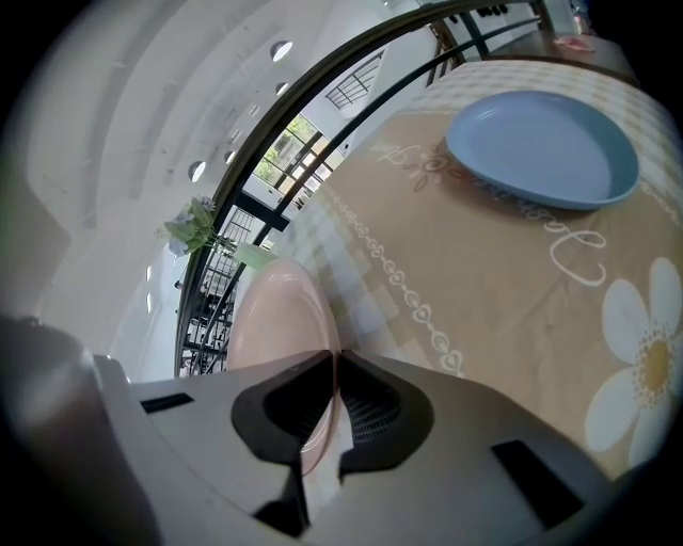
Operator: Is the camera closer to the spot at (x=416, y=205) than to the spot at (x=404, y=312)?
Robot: no
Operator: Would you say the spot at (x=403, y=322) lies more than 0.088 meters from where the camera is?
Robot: yes
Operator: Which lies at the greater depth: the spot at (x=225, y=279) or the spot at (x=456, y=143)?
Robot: spot at (x=225, y=279)
